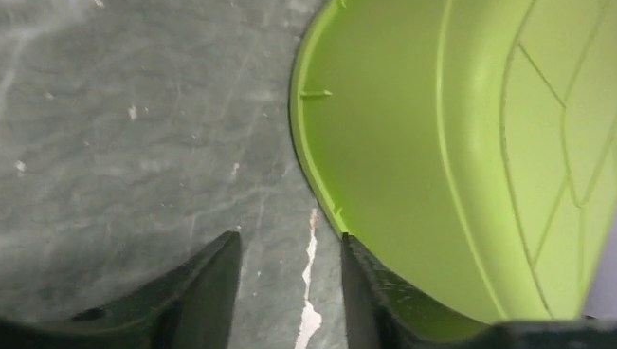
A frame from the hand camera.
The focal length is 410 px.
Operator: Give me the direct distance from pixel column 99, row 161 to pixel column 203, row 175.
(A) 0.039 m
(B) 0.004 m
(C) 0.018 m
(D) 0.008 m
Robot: A
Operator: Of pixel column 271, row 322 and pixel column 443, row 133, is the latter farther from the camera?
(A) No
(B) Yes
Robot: A
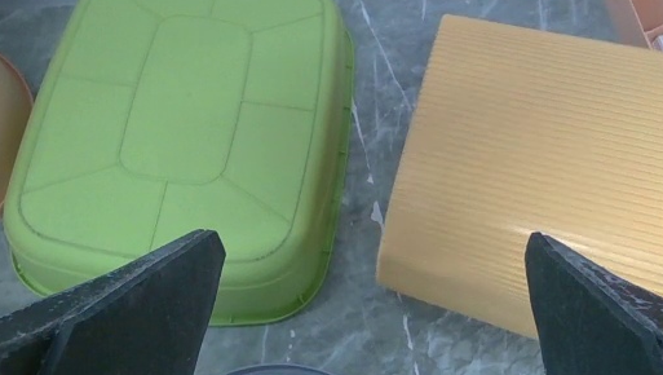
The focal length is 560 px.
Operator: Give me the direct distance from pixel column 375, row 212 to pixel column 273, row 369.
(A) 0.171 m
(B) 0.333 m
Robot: A
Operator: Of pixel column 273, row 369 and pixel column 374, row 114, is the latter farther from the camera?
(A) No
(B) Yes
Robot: B
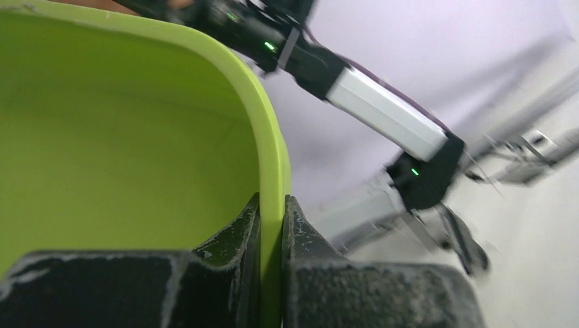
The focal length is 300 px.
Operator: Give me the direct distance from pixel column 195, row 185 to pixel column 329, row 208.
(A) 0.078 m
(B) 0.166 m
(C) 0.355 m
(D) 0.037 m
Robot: C
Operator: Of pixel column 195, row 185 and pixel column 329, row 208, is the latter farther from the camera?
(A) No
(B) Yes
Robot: B
